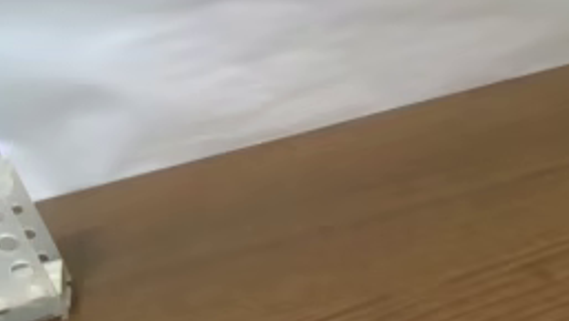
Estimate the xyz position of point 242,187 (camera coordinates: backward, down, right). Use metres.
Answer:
(-0.588, 0.021, -0.030)

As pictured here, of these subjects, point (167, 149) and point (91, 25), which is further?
point (167, 149)

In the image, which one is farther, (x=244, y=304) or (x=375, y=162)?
(x=375, y=162)

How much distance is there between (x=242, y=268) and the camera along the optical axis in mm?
483

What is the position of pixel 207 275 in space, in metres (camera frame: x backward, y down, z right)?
(-0.486, 0.075, -0.048)

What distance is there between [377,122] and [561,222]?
9.12 inches

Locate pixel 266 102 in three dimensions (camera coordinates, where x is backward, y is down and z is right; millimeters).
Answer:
(-641, -49, -12)

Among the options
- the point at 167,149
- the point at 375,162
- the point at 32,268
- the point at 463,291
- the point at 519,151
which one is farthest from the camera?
the point at 167,149

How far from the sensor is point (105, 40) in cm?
61.7

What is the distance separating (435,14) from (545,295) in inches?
12.15

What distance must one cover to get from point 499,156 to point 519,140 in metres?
0.027

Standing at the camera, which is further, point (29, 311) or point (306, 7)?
point (306, 7)

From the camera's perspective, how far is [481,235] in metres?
0.441

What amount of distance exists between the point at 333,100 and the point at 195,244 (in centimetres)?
19.0

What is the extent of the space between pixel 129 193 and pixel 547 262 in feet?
1.183

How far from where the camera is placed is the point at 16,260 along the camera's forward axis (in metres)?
0.481

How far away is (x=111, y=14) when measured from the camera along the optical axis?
1.997 feet

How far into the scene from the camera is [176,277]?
0.497m

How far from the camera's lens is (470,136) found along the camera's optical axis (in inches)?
22.26

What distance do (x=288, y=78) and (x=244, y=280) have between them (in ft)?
0.717

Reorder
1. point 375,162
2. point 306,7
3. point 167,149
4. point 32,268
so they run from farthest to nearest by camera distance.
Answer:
point 167,149, point 306,7, point 375,162, point 32,268

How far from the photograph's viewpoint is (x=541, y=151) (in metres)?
0.514

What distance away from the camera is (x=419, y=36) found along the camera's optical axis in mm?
620
